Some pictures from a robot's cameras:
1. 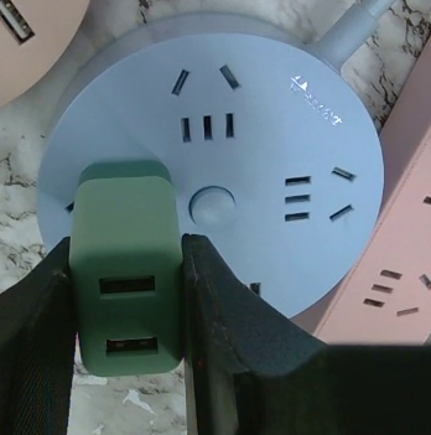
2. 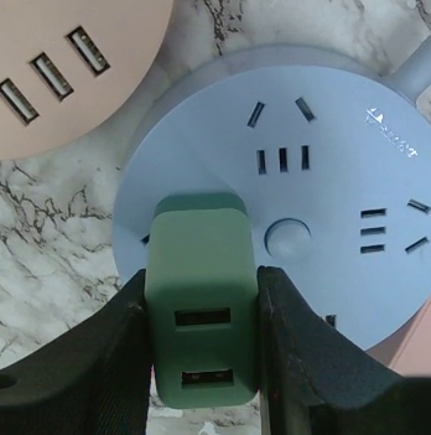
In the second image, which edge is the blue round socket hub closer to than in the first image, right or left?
Right
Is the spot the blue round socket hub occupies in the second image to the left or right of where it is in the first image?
Right
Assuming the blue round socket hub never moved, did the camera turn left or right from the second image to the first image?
Right
